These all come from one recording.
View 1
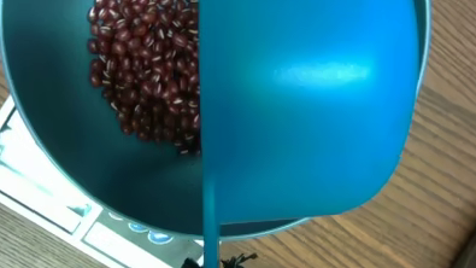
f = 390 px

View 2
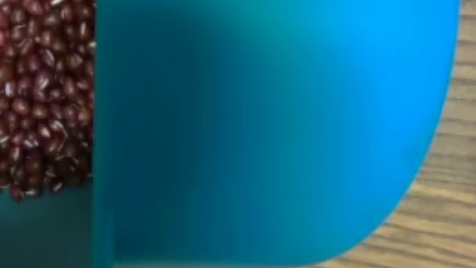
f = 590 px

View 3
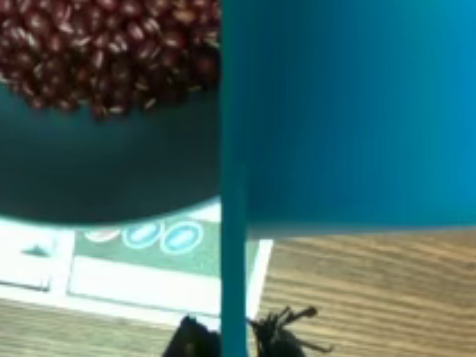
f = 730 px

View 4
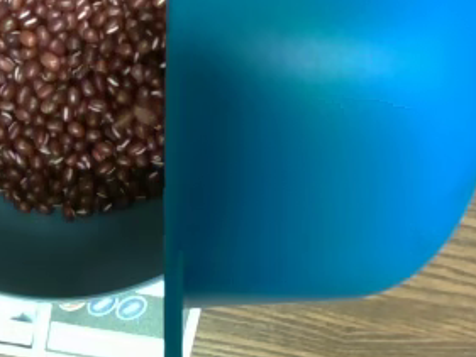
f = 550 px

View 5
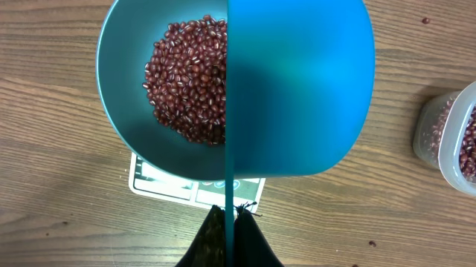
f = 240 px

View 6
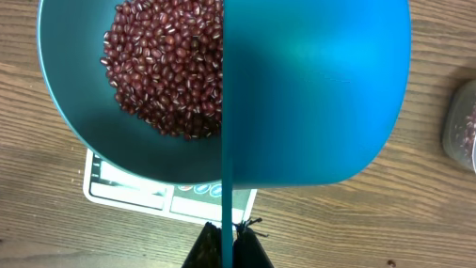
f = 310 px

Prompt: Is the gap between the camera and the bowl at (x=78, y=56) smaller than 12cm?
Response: No

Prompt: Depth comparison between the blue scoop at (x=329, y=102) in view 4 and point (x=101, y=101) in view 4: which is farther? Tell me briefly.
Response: Point (x=101, y=101) in view 4 sits farther back.

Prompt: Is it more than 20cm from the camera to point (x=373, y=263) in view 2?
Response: Yes

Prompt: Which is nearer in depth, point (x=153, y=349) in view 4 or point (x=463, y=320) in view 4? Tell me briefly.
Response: I'd say point (x=153, y=349) in view 4.

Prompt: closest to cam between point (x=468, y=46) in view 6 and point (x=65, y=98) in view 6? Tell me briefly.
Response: I'd say point (x=65, y=98) in view 6.

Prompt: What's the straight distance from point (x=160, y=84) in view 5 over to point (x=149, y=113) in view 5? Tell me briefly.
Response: Best guess: 2.9cm.

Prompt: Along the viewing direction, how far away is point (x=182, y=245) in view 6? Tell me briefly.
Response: Its depth is about 30.1cm.

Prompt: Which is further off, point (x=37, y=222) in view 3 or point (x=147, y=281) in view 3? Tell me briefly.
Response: Farther: point (x=147, y=281) in view 3

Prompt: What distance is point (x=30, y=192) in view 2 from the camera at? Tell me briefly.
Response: Point (x=30, y=192) in view 2 sits about 22.3cm away.

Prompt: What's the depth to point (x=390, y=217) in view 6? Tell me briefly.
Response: About 31.1cm.

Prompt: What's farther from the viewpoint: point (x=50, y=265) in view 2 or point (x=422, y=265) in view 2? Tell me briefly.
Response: Point (x=422, y=265) in view 2 is more distant.

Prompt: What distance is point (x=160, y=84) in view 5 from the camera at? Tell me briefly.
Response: Close to 22.5cm.

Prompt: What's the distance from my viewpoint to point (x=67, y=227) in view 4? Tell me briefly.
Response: Close to 22.0cm.

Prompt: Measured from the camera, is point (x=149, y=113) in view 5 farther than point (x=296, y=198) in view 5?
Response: No

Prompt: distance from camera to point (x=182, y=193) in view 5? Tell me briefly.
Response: It's 27.8cm away.

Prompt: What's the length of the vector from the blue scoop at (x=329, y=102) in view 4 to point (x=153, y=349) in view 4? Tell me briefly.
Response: That's roughly 21.1cm.

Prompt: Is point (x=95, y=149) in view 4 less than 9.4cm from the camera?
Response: No

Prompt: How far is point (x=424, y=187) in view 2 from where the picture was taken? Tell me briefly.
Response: Point (x=424, y=187) in view 2 sits about 31.2cm away.

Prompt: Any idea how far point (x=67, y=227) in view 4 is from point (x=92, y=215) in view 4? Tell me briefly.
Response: I'd say 1.2cm.

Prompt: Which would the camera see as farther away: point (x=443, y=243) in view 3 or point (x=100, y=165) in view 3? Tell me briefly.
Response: Farther: point (x=443, y=243) in view 3

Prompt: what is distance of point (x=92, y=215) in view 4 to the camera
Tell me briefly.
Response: 22.8cm or so.

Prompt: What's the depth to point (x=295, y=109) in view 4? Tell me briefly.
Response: About 9.6cm from the camera.

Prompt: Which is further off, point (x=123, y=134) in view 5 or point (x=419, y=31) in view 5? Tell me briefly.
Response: The farther one is point (x=419, y=31) in view 5.

